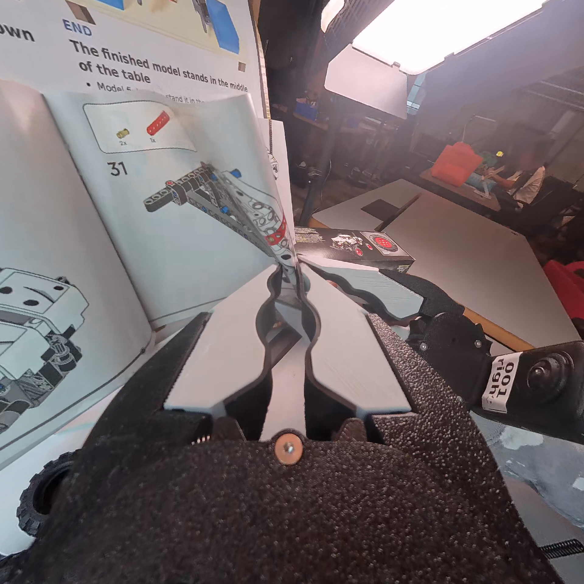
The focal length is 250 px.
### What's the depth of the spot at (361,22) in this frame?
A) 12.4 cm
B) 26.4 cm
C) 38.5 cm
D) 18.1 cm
B) 26.4 cm

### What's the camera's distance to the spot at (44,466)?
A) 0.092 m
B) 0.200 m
B) 0.200 m

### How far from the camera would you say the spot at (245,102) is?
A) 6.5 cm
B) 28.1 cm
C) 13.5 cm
C) 13.5 cm

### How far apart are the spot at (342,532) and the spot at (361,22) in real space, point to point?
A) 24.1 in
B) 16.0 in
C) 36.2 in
B) 16.0 in

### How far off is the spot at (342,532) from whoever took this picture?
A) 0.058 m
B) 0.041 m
B) 0.041 m

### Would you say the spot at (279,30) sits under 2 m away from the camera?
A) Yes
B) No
B) No

